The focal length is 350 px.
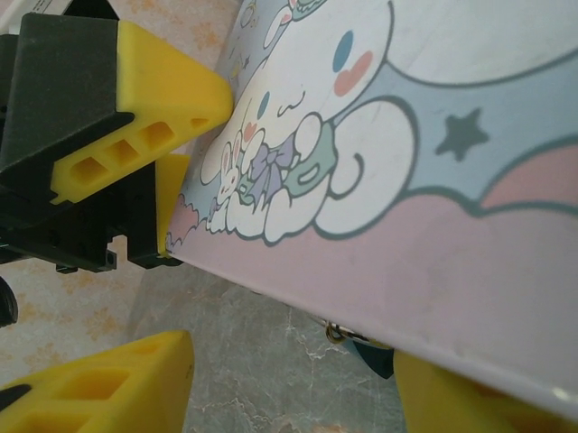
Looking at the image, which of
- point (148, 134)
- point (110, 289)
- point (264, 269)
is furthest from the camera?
point (110, 289)

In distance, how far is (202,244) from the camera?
0.319 feet

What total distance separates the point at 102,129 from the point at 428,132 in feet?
0.29

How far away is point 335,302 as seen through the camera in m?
0.04

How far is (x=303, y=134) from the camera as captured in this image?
2.54 inches

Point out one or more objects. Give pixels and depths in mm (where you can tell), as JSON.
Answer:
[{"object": "small brass ring", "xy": [332, 332]}, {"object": "tiny dark teal padlock", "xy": [375, 357], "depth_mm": 127}]

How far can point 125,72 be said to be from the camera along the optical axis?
9.8 centimetres

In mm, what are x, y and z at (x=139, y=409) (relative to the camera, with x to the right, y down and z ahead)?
(-28, 36, 64)

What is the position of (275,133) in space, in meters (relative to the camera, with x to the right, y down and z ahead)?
(-0.004, -0.017, 0.076)

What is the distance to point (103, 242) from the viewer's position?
161mm

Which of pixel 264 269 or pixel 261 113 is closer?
pixel 264 269

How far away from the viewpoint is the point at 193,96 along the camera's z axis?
108mm

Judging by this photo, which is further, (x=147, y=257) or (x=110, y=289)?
(x=110, y=289)

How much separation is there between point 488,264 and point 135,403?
0.06m

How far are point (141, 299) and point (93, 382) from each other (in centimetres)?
52.0

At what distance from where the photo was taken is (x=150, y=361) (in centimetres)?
7.3

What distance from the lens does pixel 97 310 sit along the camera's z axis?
0.61m

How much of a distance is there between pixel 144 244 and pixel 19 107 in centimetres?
8.7
